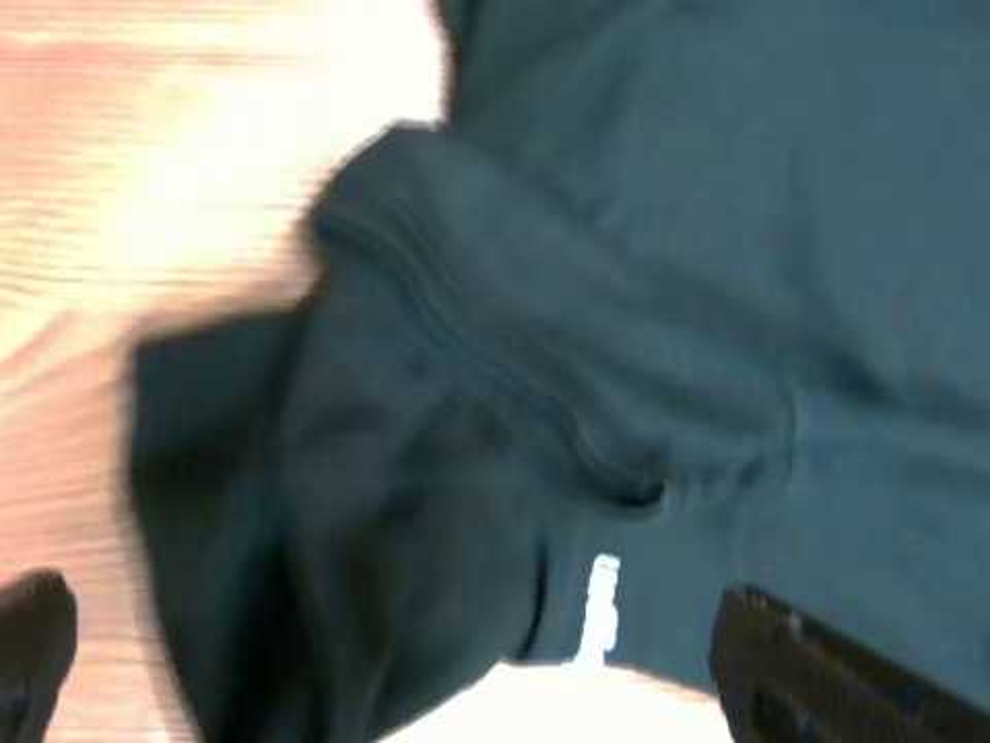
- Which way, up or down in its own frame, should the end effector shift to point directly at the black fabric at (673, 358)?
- Down
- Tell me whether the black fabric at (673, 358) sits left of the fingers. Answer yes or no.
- No
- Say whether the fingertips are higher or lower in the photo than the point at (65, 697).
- Higher
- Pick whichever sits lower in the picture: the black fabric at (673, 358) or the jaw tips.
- The jaw tips
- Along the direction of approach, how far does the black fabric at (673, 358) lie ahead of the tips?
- 6.1 inches
